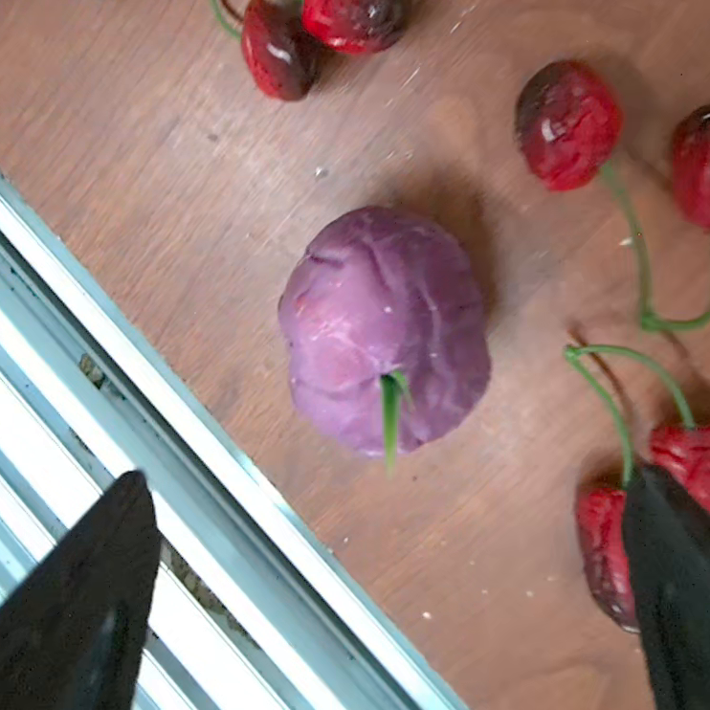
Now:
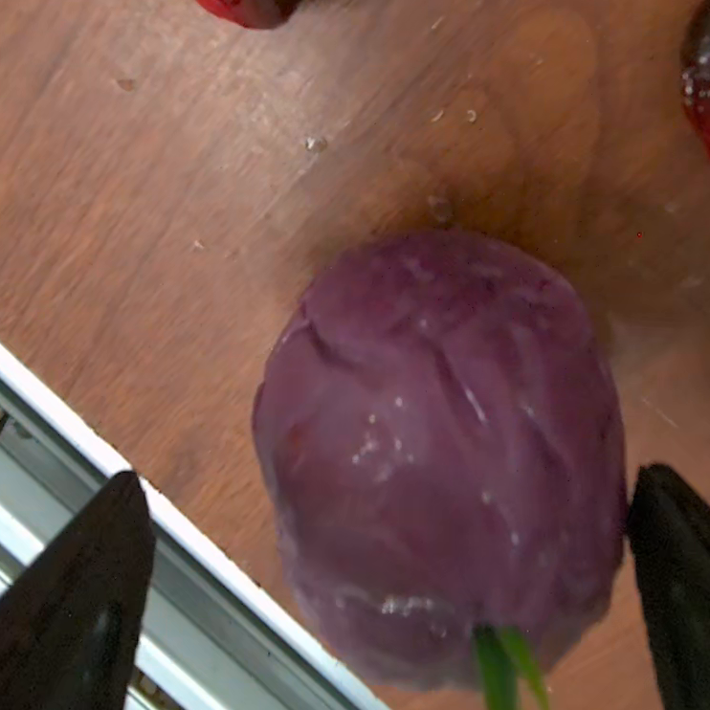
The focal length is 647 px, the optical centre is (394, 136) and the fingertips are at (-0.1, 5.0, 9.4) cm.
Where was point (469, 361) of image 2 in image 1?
[385, 253]
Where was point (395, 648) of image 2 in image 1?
[345, 397]
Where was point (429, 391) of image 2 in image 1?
[365, 267]
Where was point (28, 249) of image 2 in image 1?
[142, 241]
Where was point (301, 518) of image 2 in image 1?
[302, 337]
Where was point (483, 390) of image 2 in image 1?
[392, 265]
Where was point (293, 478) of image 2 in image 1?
[298, 318]
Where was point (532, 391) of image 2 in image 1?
[416, 271]
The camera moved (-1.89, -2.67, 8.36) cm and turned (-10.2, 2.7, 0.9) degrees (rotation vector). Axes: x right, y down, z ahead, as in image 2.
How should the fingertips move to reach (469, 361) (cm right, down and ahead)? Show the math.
Match in image 1: (385, 253)
Lens distortion: small
With the camera's turn undone = (385, 253) rotated by (10.2, -2.7, -0.9) degrees = (356, 137)
Parallax in y = 137 - 361 = -224 px
Pixels from centre = 137 - 136 = 1 px
Depth = (focal length * move down - pixels from centre * move ahead) / parallax = (647 * (-2.67) - 1 * 8.36) / (-224) = (-1727.49 - 8.36) / (-224) = -1735.85 / (-224) = 7.7 cm
Right of the camera ~ 0.9 cm
Down from the camera ~ 2.5 cm
Offset = (right, down, depth) - fingertips = (0.9, 2.5, 7.7) - (-0.1, 5.0, 9.4) = (1.0, -2.5, -1.7) cm
Is that point where the fingertips would close? no
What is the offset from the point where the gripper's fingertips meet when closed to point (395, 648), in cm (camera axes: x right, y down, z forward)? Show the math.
Match in image 1: (345, 397)
Lens distortion: small
With the camera's turn undone = (345, 397) rotated by (10.2, -2.7, -0.9) degrees = (321, 273)
Parallax in y = 273 - 648 = -375 px
Pixels from centre = 273 - 136 = 137 px
Depth = (focal length * move down - pixels from centre * move ahead) / parallax = (647 * (-2.67) - 137 * 8.36) / (-375) = (-1727.49 - 1145.32) / (-375) = -2872.81 / (-375) = 7.7 cm
Right of the camera ~ 0.0 cm
Down from the camera ~ 5.7 cm
Offset = (right, down, depth) - fingertips = (0.0, 5.7, 7.7) - (-0.1, 5.0, 9.4) = (0.1, 0.7, -1.7) cm
Is that point where the fingertips would close? yes
